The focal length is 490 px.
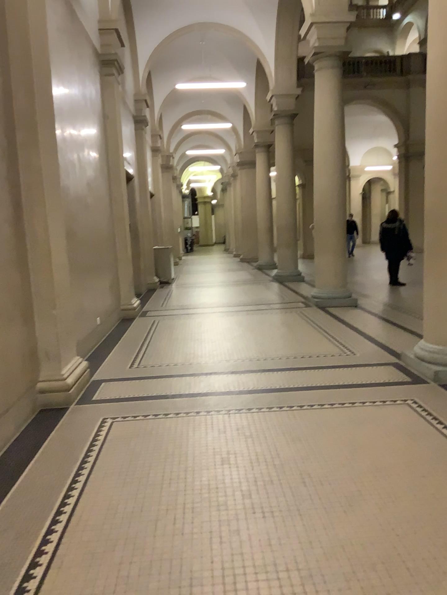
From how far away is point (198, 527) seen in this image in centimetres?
232

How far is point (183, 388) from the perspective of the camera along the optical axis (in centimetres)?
437

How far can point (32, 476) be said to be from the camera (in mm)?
2891

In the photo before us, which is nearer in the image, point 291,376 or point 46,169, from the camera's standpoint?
point 46,169

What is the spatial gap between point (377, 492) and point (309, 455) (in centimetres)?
53

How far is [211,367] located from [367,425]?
1892mm

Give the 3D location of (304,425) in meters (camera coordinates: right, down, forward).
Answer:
(0.58, 0.94, 3.46)

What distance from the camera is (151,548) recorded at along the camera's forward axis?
2189 mm

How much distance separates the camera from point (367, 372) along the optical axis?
15.0 feet

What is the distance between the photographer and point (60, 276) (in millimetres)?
4219

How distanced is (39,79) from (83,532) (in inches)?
133

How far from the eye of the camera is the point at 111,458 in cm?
308

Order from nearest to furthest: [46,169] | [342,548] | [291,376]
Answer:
1. [342,548]
2. [46,169]
3. [291,376]

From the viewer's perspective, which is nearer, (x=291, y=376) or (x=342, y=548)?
(x=342, y=548)

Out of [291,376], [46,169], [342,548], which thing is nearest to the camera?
[342,548]

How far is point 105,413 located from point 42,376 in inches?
25.5

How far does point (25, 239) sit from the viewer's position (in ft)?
12.5

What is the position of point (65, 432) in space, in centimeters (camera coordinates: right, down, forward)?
(-112, 100, 351)

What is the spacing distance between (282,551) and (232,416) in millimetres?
1585

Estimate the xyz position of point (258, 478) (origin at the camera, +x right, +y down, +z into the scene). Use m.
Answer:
(0.20, 1.04, 2.75)

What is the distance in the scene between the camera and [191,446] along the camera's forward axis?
3.20 m

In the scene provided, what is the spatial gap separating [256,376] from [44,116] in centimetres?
289
